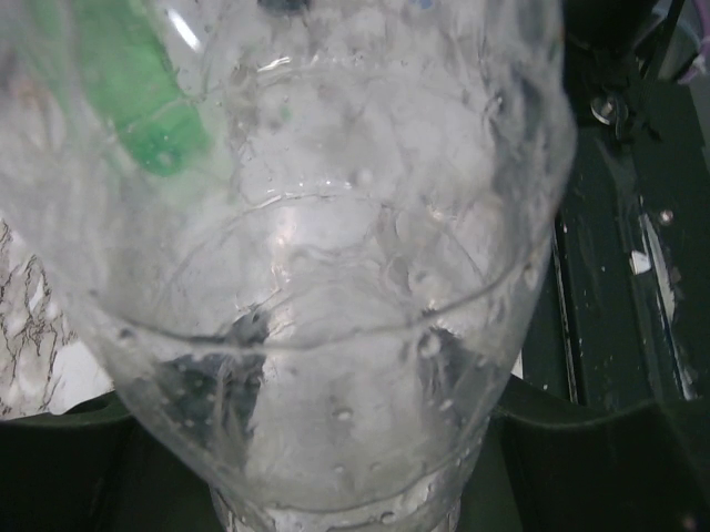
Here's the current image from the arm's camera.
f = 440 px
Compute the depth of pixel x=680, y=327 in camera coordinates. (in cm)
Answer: 27.8 cm
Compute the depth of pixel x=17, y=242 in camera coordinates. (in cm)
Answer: 27.2 cm
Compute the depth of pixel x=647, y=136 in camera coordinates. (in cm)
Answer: 34.0 cm
